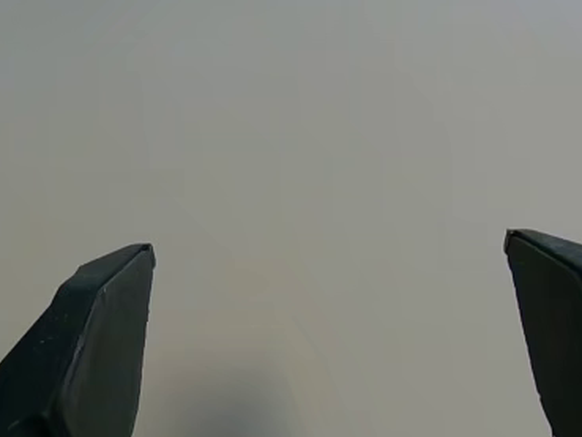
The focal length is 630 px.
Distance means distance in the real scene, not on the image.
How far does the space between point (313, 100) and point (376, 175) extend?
2.78 inches

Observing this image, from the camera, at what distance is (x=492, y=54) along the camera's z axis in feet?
1.226

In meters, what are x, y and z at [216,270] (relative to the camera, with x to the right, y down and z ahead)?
(-0.029, 0.020, 0.241)

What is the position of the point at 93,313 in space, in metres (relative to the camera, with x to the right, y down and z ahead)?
(-0.030, 0.014, 0.094)

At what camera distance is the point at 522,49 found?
37.9 centimetres

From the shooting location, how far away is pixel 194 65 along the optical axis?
0.365 m

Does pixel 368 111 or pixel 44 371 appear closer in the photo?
pixel 44 371

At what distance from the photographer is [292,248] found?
25.0 centimetres

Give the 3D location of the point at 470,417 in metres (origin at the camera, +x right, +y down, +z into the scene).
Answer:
(0.057, 0.063, 0.194)

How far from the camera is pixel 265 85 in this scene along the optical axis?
0.346 metres

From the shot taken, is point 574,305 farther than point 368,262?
No

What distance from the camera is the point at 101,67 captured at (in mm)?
364

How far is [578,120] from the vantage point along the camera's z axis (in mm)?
320

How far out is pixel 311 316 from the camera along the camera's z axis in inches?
8.83

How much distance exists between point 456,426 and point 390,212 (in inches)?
3.99

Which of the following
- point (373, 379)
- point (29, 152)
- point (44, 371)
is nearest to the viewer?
point (44, 371)

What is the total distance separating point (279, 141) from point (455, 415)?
16.1 centimetres

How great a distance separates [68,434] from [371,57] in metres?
0.326

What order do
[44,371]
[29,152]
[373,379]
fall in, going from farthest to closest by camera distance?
[29,152] > [373,379] > [44,371]

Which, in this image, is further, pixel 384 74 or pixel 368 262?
pixel 384 74

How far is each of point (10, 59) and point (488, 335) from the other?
316 mm

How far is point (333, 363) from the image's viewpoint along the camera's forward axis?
20.9 centimetres

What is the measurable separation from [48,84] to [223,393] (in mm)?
231
